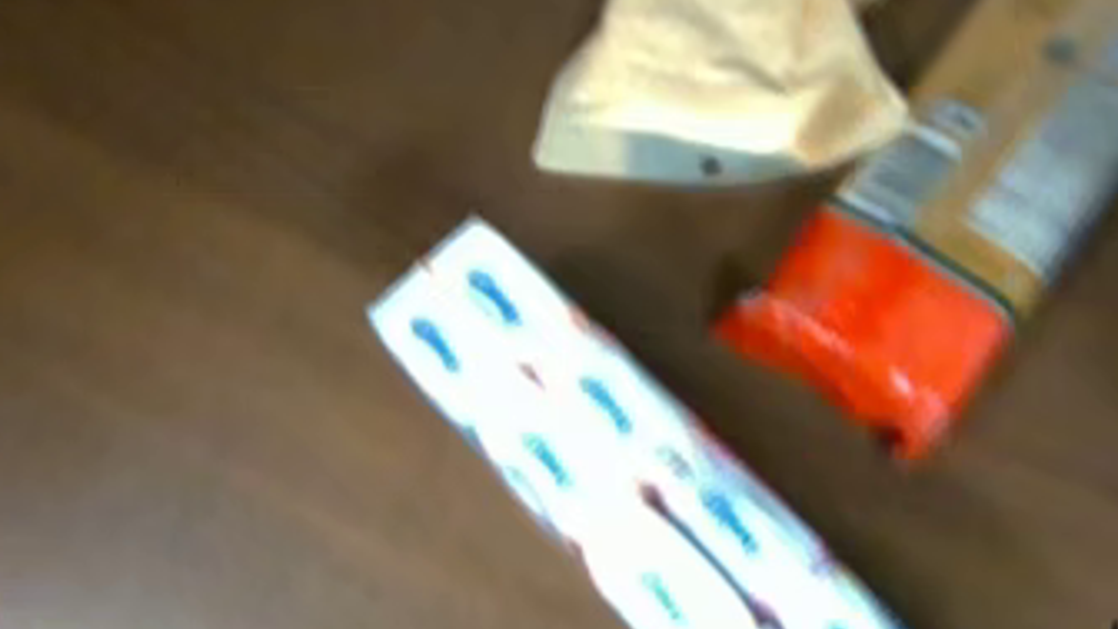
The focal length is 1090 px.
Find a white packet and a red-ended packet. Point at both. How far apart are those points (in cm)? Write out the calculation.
White packet: pixel (727, 88), depth ~ 43.3 cm
Red-ended packet: pixel (926, 261), depth ~ 39.6 cm
Gap across the image ~ 9.7 cm
Depth gap = 43.3 - 39.6 = 3.7 cm
Distance = sqrt(gap across the image**2 + depth gap**2) = sqrt(9.7**2 + 3.7**2) = 10.4 cm
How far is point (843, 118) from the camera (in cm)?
42.3
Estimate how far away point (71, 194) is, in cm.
47.4
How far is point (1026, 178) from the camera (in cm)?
40.4
